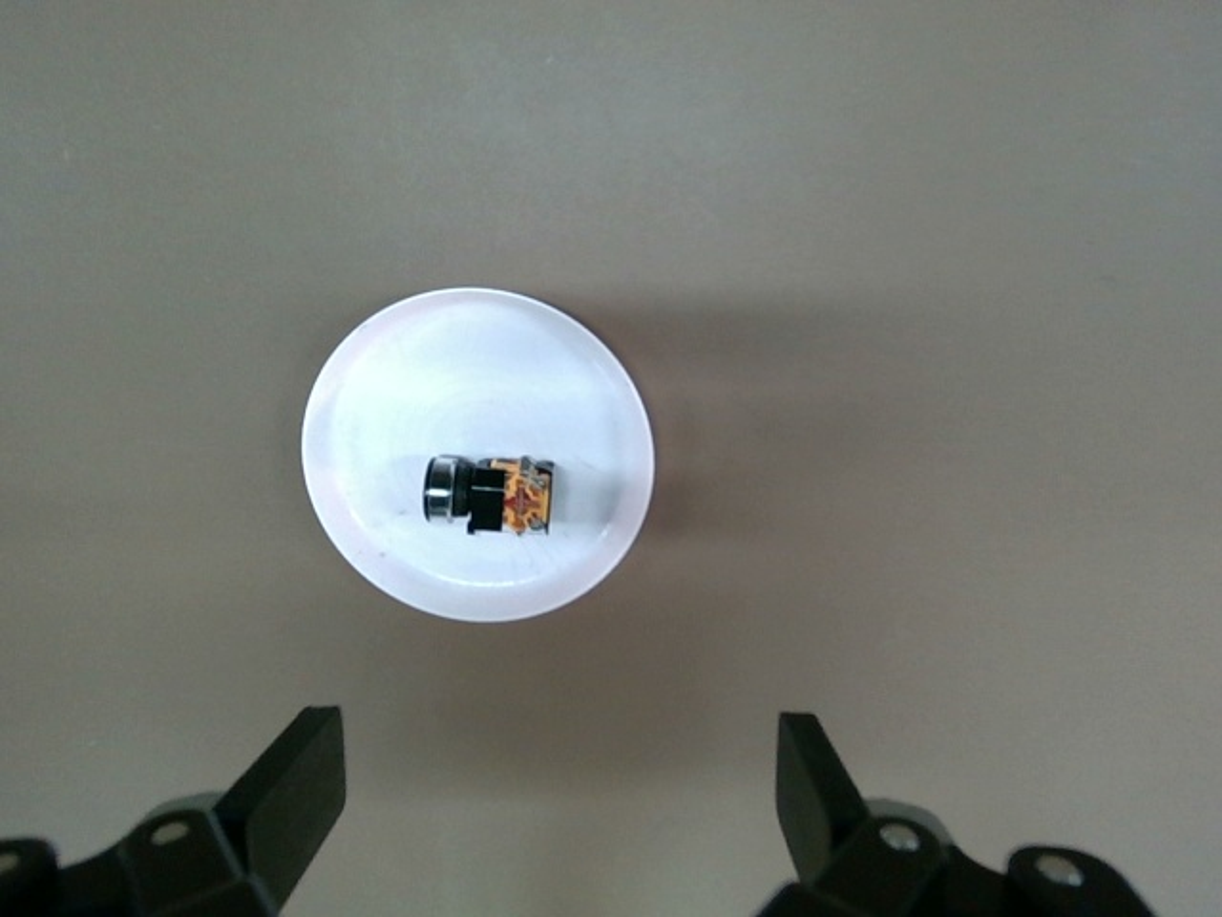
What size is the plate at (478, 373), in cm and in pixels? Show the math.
Actual size ≈ 18.5 cm
Edges: (302, 454), (653, 454)
Size in pixels = 653 - 302 = 351 px
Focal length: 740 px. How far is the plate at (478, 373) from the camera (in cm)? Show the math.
Depth = focal length * actual size / size in pixels = 740 * 18.5 / 351 = 39.0 cm
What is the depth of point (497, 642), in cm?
44.3
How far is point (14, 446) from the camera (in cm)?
40.3
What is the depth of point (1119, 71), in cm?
35.0
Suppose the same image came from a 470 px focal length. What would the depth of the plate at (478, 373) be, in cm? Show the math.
Depth = focal length * actual size / size in pixels = 470 * 18.5 / 351 = 24.8 cm
